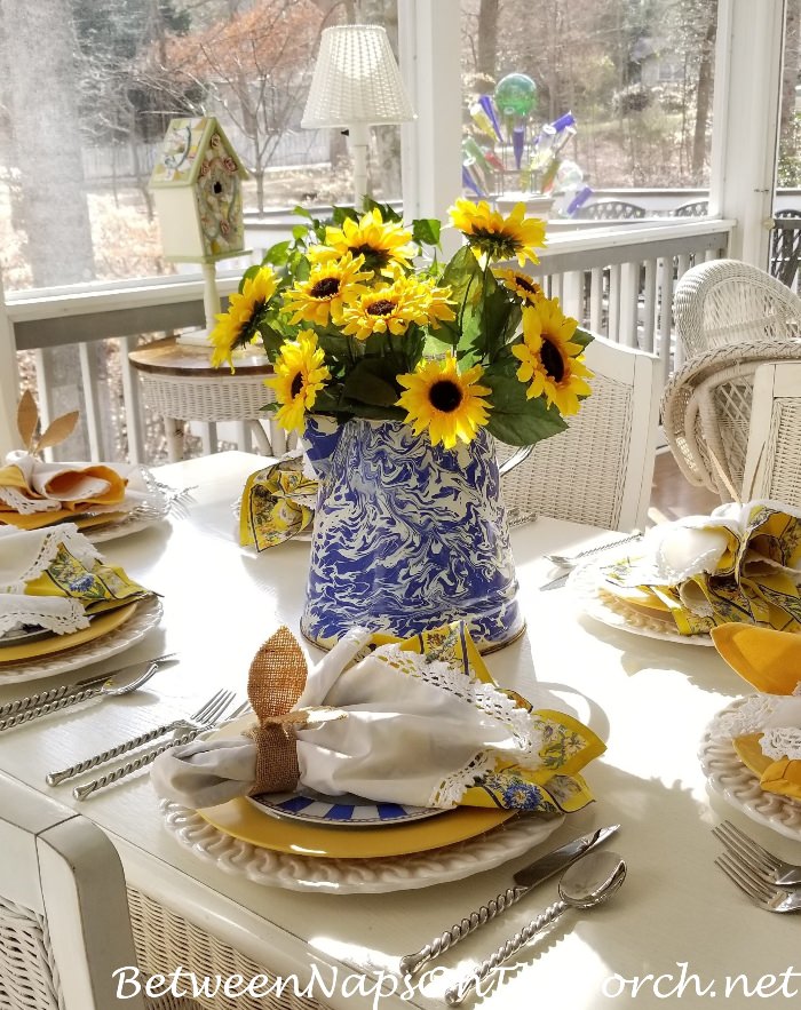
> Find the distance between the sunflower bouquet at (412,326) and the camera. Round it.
That's 164 cm.
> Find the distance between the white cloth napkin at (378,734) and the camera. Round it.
That's 141 cm.
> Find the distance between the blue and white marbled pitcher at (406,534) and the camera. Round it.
That's 166 cm.
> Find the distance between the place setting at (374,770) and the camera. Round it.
That's 139 cm.
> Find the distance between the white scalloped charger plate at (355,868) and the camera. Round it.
That's 132 cm.
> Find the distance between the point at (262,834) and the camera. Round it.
That's 135 cm.
